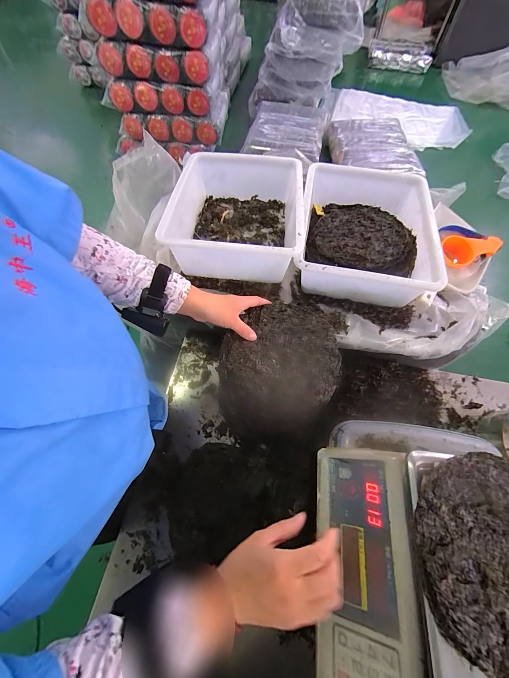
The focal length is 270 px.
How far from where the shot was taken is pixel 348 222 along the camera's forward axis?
642mm

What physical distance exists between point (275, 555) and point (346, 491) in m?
0.165

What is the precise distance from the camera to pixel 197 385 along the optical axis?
27.03 inches

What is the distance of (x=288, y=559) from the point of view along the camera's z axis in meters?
0.271

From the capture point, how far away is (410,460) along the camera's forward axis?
1.169 ft

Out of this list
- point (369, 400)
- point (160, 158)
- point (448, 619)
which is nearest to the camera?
point (448, 619)

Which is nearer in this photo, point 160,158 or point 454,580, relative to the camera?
point 454,580

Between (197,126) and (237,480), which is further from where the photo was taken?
(197,126)

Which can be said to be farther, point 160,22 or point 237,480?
point 160,22

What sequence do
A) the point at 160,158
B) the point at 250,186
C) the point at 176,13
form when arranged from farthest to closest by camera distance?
the point at 176,13
the point at 160,158
the point at 250,186

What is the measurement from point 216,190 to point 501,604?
0.904 metres

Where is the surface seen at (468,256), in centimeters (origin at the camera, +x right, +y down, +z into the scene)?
(51.4, -19.9, 65.7)

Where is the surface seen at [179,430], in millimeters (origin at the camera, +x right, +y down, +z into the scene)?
(-176, 215, 643)

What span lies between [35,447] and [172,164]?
1.191m

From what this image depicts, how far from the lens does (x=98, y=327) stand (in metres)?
0.283

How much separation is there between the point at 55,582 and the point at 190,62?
2.405 meters

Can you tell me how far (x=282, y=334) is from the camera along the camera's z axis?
49.3 cm

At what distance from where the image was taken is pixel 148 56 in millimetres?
1697

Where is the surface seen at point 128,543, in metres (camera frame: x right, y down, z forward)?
(-0.252, 0.409, 0.547)

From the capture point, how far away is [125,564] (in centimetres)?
52.8

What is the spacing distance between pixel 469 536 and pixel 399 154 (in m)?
2.522

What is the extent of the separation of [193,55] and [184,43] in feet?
0.216

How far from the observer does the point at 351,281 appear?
518 mm
